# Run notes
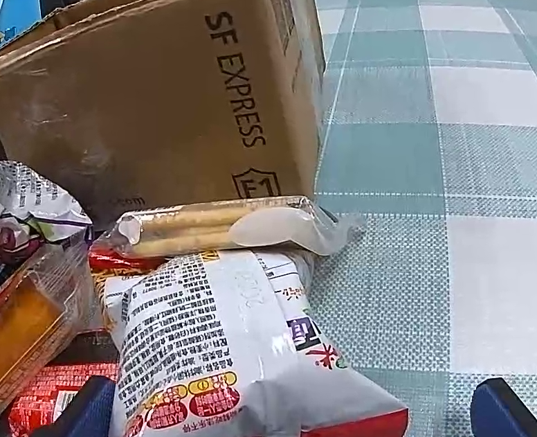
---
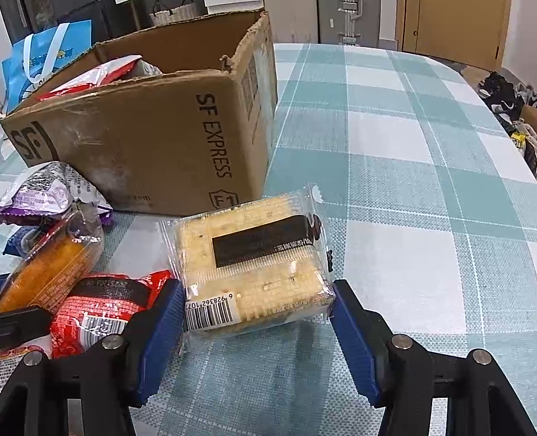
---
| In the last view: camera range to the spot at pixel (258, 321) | 113 mm |
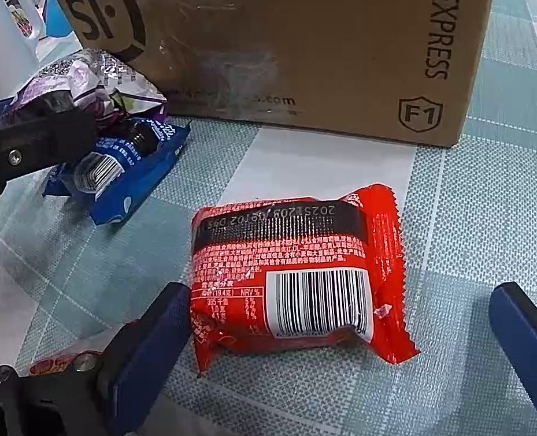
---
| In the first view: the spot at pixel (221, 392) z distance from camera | 97 mm |
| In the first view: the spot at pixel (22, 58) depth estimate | 154 mm |
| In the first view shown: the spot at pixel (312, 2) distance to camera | 270 mm |
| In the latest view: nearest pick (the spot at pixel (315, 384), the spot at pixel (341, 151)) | The spot at pixel (315, 384) |
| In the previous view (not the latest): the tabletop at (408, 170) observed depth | 238 mm |
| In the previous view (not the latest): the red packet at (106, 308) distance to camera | 140 mm |
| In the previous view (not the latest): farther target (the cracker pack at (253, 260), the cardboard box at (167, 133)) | The cardboard box |
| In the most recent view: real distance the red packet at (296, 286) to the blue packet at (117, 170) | 111 mm |
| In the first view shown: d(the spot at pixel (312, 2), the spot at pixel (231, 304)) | 237 mm |
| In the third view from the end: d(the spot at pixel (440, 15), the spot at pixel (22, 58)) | 387 mm |
